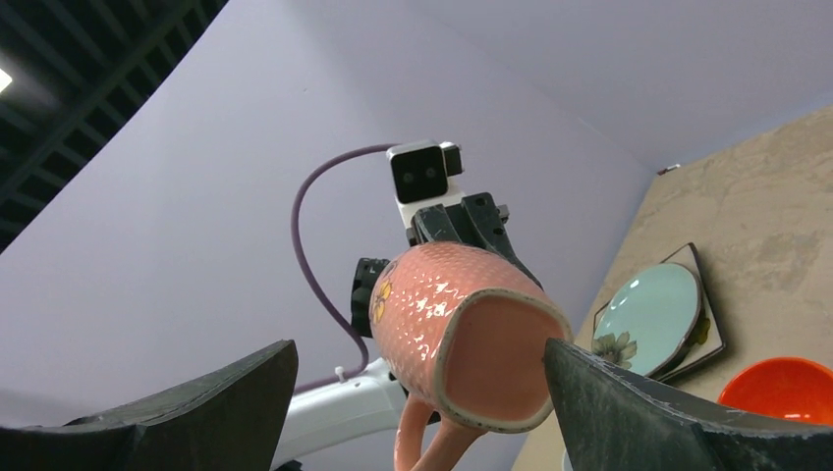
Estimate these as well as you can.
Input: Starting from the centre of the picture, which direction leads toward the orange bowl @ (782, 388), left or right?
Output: right
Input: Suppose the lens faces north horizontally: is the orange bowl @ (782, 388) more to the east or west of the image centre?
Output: east
